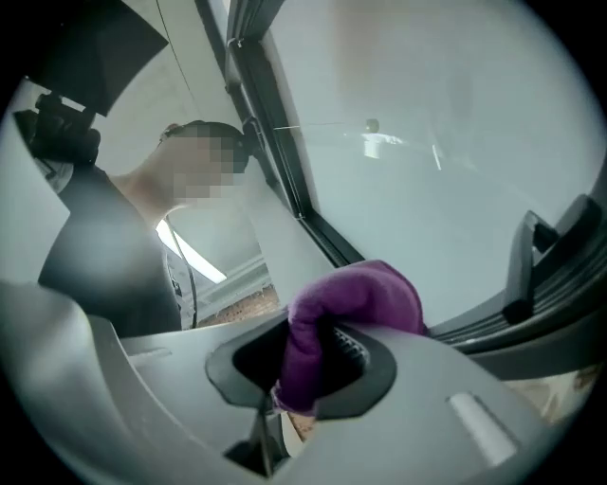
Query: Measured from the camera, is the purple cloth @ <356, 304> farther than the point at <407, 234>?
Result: no
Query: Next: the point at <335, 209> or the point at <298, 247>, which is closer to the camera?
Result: the point at <335, 209>
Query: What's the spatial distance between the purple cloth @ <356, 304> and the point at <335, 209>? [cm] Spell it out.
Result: forty-six centimetres
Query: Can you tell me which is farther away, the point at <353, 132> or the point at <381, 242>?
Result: the point at <381, 242>
